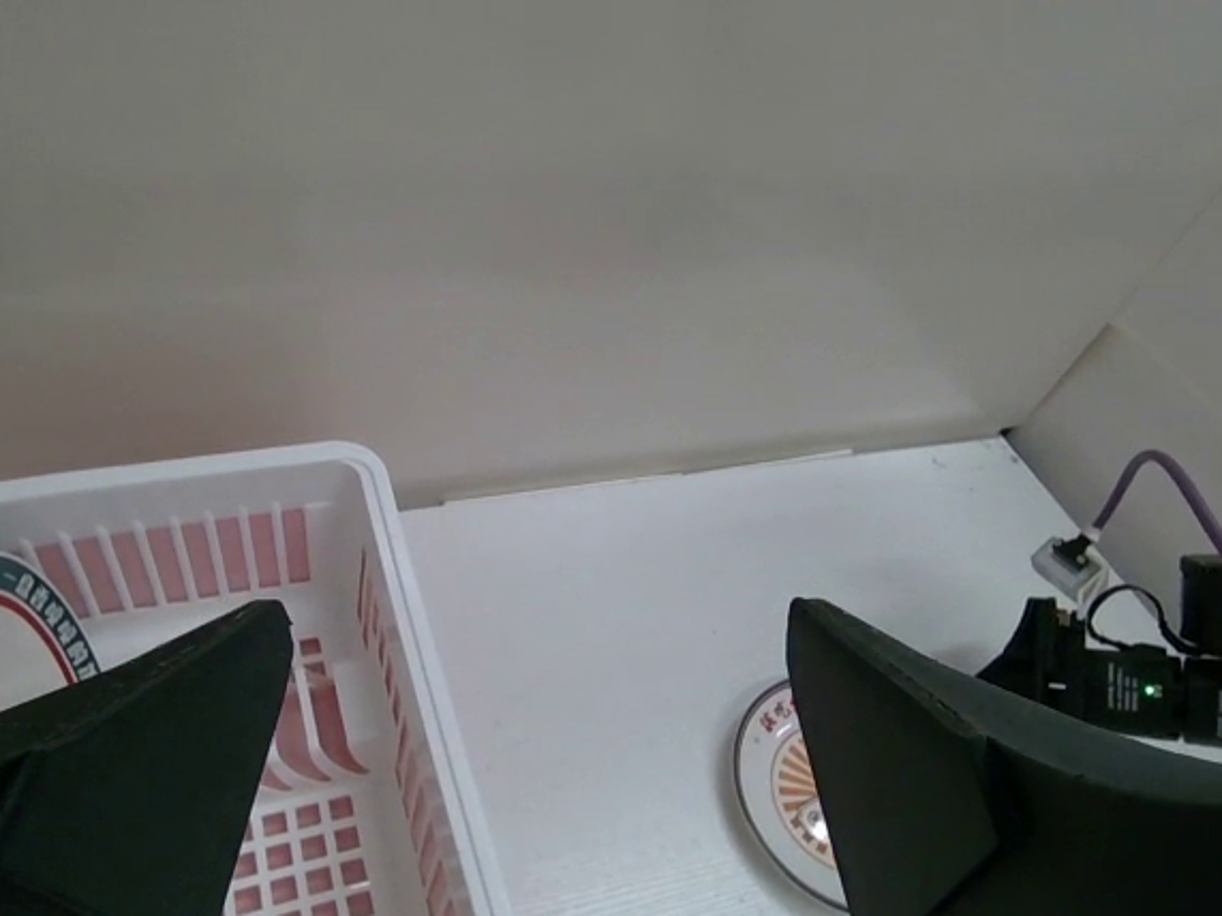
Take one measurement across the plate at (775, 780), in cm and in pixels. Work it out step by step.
True size ~ 12.9 cm
Opposite edges: (754, 702), (802, 887)
Size in the image = sqrt((802 - 754)**2 + (887 - 702)**2) = 191 px
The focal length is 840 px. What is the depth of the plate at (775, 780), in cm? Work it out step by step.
Depth = focal length * true size / size in the image = 840 * 12.9 / 191 = 56.7 cm
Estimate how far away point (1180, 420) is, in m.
0.78
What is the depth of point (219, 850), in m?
0.12
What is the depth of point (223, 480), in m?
0.50
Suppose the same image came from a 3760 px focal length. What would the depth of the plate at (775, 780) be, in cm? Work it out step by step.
Depth = focal length * true size / size in the image = 3760 * 12.9 / 191 = 253.9 cm
